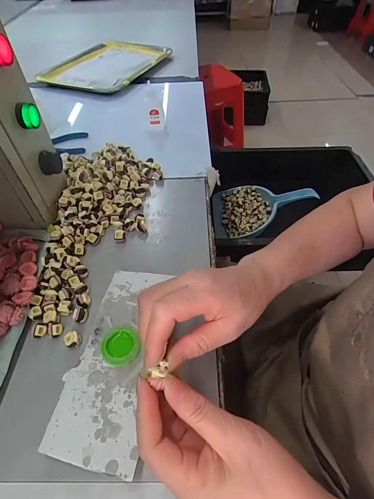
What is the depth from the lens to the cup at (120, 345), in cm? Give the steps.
Opposite edges: (101, 345), (140, 345)
Physical span across the line of sight ≈ 4.0 cm
Apparent span = 140 - 101 = 39 px
Focal length ≈ 280 px
Depth = focal length · physical span / apparent span = 280 · 4.0 / 39 = 28.7 cm
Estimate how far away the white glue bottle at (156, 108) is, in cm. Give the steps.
Opposite edges: (148, 80), (155, 131)
Physical span across the line of sight ≈ 10.0 cm
Apparent span = √((155 - 148)² + (131 - 80)²) = 51 px
Depth = focal length · physical span / apparent span = 280 · 10.0 / 51 = 54.9 cm
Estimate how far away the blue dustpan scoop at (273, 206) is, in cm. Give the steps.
Opposite edges: (212, 198), (320, 198)
Physical span across the line of sight ≈ 32.0 cm
Apparent span = 320 - 212 = 108 px
Depth = focal length · physical span / apparent span = 280 · 32.0 / 108 = 83.0 cm
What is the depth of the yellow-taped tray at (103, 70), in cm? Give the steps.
Opposite edges: (36, 80), (172, 51)
Physical span across the line of sight ≈ 37.6 cm
Apparent span = √((172 - 36)² + (80 - 51)²) = 139 px
Depth = focal length · physical span / apparent span = 280 · 37.6 / 139 = 75.7 cm
